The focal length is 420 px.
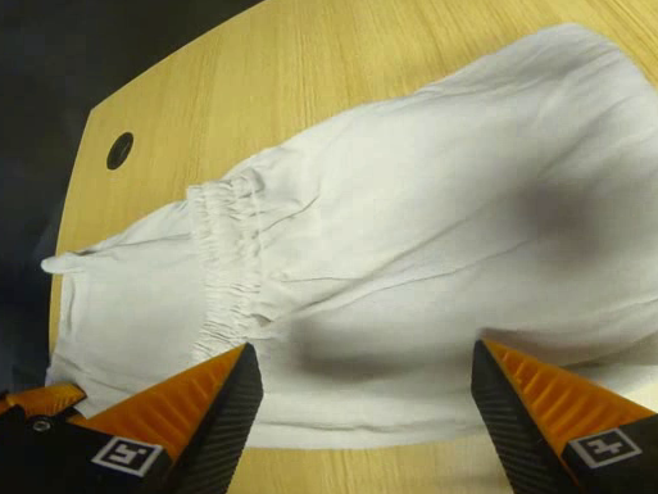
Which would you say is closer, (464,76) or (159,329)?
(464,76)

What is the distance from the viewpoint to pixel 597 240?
151 millimetres

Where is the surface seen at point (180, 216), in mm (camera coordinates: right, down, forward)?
(-138, -28, 363)

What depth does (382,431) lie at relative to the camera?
205mm

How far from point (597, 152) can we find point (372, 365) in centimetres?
15.8

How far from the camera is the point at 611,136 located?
0.155 m

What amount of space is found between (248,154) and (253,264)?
0.478 feet

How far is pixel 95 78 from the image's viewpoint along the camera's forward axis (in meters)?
0.479

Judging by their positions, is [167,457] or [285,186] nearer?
[167,457]

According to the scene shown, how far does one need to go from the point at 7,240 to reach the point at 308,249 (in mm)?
816

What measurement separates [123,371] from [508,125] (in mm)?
400

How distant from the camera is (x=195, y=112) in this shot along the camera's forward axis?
0.421 metres

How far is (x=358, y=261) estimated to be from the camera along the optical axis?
23.2 cm

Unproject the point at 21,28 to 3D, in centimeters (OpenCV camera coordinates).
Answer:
(-38.8, -27.1, 32.6)

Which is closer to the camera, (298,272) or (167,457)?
(167,457)

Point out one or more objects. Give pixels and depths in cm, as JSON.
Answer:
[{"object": "elastic waist", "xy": [225, 258], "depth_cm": 25.7}]

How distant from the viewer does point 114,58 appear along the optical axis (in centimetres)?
45.0

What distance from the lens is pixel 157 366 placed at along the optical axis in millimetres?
329
